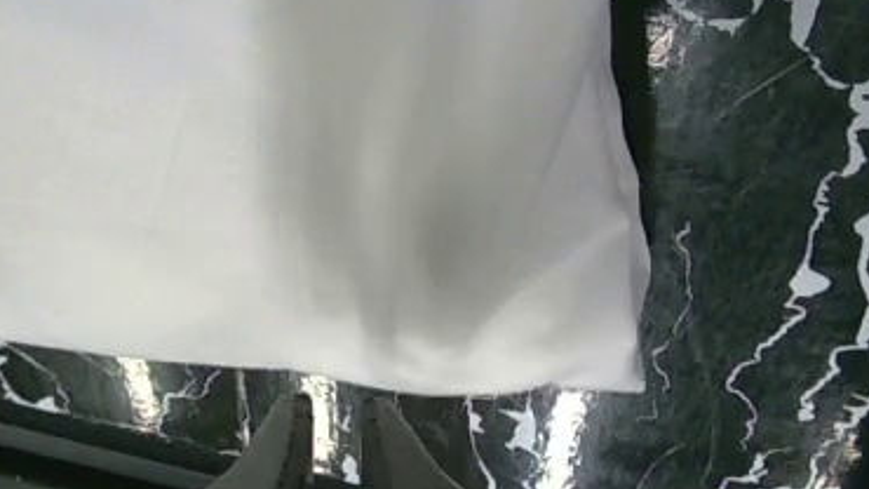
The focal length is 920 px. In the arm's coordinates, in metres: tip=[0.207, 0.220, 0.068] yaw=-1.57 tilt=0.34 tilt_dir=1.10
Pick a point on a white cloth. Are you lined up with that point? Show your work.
White cloth: at (191, 29)
Spot straight below the gripper: (370, 333)
Offset right in the picture ≈ -0.027 m
Offset up in the picture ≈ 0.055 m
Picture right, in the arm's axes = (cos(yaw), sin(yaw)) = (cos(-1.57), sin(-1.57)) = (0.001, -1.000)
Picture up, in the arm's axes = (-sin(yaw), cos(yaw)) = (1.000, 0.001)
Move = offset right * picture right + offset up * picture up = -0.027 * (0.001, -1.000) + 0.055 * (1.000, 0.001) = (0.055, 0.027) m
Target = tip + move = (0.207, 0.220) + (0.055, 0.027) = (0.262, 0.247) m
Length of the move = sqrt(0.055^2 + 0.027^2) = 0.061 m
Lined up (within 0.02 m)? 0.061 >= 0.02, so no
